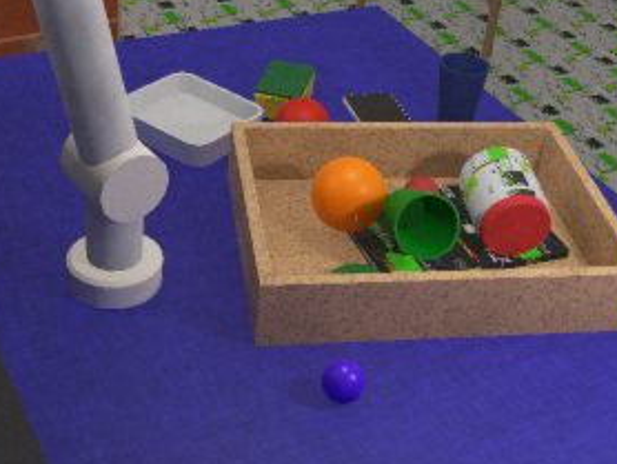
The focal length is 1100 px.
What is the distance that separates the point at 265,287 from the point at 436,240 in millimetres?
220

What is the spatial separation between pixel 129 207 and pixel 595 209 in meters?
0.510

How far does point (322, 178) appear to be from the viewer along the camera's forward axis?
118.0cm

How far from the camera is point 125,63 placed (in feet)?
4.988

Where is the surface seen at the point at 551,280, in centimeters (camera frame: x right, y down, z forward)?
(24.1, 4.8, 108.5)

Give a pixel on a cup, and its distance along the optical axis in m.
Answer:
(422,223), 1.212 m

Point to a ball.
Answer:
(342,380)

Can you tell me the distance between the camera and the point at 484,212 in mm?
1177

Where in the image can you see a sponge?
(282, 85)

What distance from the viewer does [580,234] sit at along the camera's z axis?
1.242 meters

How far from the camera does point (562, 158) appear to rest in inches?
50.58

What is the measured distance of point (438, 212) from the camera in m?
1.175

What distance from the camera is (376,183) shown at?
1.178 m

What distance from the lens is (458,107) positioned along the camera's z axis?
141.5 centimetres

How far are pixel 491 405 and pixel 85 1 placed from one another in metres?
0.518

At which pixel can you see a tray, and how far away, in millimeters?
(189,118), 1408 millimeters

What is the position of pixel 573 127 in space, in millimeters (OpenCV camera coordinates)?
(694, -272, 2829)
